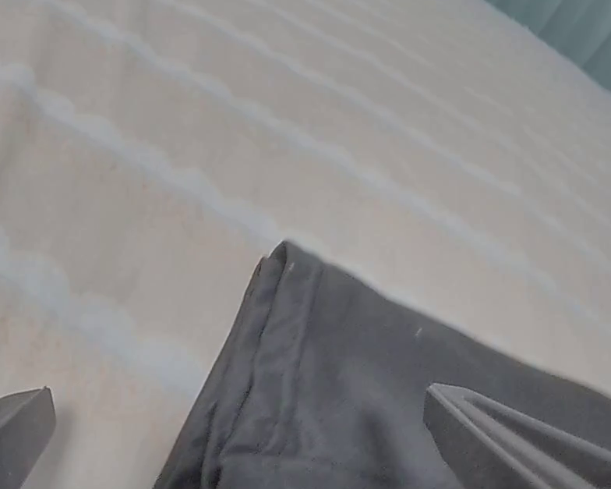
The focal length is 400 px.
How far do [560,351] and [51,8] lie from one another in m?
0.387

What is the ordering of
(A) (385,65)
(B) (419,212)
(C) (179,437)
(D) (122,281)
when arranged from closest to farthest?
1. (C) (179,437)
2. (D) (122,281)
3. (B) (419,212)
4. (A) (385,65)

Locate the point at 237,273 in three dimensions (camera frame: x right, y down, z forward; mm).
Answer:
(-28, 12, 164)

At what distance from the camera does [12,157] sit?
0.463 feet

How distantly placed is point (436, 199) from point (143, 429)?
0.212 m

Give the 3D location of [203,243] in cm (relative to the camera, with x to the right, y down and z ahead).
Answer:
(-4.2, 0.0, 16.4)

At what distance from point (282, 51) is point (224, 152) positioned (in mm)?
135

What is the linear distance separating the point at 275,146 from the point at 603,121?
2.654ft

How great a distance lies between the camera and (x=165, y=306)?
14.2cm

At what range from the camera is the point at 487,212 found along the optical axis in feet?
0.906

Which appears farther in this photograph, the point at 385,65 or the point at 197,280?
the point at 385,65

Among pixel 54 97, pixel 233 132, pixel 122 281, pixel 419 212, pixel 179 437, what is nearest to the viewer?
pixel 179 437

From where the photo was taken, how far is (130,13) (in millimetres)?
235

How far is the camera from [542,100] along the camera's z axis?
0.548 meters

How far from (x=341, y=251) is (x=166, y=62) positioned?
0.154m

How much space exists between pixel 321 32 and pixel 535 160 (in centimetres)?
24.4

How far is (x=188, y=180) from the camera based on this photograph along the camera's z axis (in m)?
0.179

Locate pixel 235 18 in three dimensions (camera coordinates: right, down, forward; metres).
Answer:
(-0.052, -0.181, 0.290)

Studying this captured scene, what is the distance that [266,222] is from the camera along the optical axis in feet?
0.611

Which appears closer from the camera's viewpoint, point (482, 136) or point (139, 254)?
point (139, 254)

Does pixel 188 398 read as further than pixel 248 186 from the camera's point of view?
No

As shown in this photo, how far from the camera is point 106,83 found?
0.619ft

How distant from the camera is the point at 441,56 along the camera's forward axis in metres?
0.446
